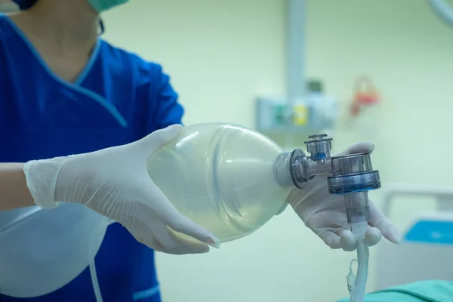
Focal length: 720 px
**The white latex glove seen at (120, 192) less wide than 0.04 m? Reply YES or NO.**
NO

**Not the length, the width: how wide is the transparent silicone bag seen at (221, 177)?**
0.115 m

**Actual length of the white latex glove seen at (120, 192), please.**
0.211 m

**From where this photo was taken, how far away is the transparent silicone bag seen at (221, 177)?**
0.774 m

